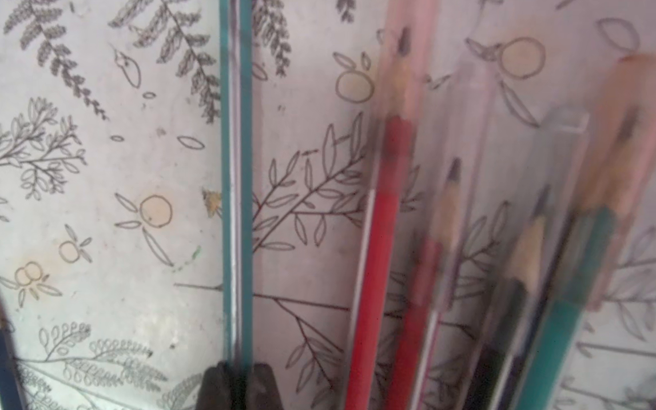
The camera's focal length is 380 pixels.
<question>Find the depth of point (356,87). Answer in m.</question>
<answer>0.090</answer>
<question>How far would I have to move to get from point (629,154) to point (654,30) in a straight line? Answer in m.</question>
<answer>0.024</answer>
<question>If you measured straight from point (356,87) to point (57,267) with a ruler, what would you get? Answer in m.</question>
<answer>0.089</answer>
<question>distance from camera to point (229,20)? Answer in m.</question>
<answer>0.082</answer>
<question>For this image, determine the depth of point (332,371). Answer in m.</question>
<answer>0.102</answer>
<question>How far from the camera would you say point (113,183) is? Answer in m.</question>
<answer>0.090</answer>
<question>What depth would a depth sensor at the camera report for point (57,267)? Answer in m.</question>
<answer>0.093</answer>
